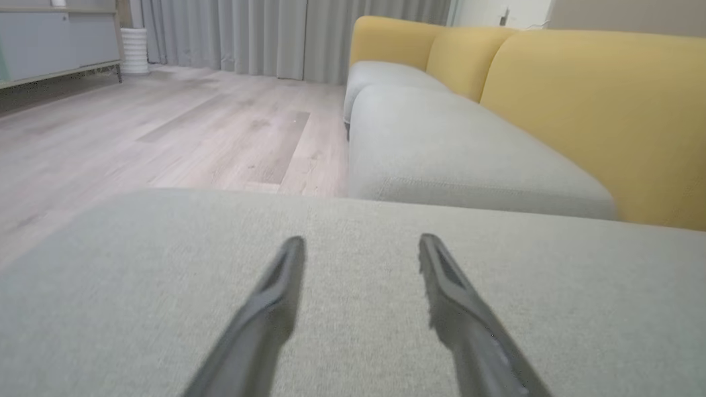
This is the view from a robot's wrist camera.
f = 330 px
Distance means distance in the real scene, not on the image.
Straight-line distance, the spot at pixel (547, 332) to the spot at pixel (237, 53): 399.8 cm.
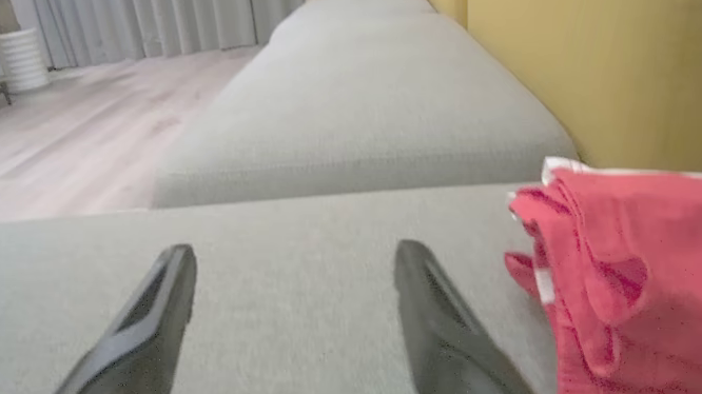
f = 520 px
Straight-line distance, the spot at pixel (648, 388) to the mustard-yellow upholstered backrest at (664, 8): 46.4 cm.
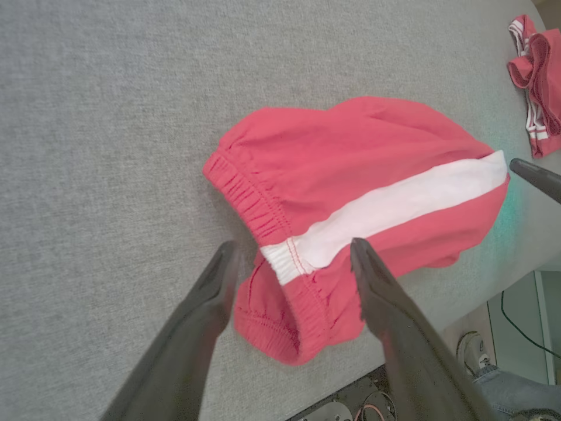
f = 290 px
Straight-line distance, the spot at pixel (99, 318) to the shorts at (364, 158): 16.2 cm.
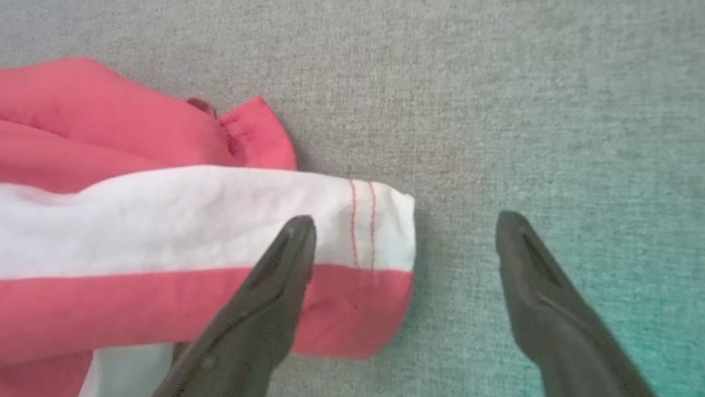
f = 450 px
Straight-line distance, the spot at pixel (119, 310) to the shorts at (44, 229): 3.2 cm.
